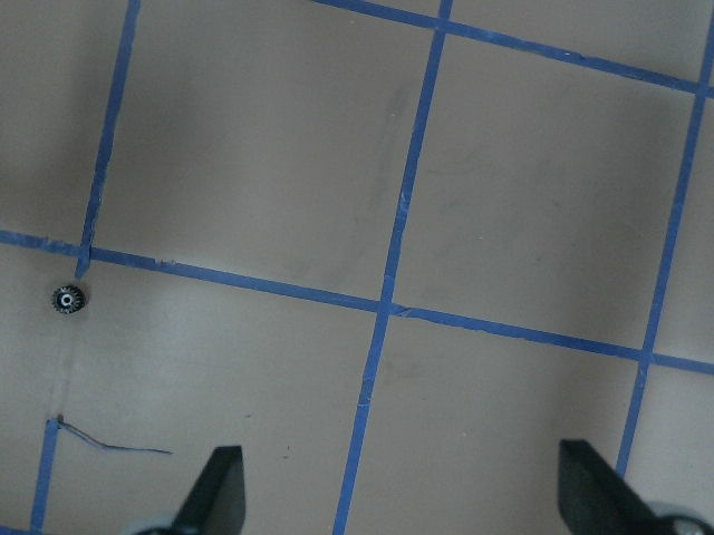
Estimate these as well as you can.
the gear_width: 0.025 m
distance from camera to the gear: 0.415 m
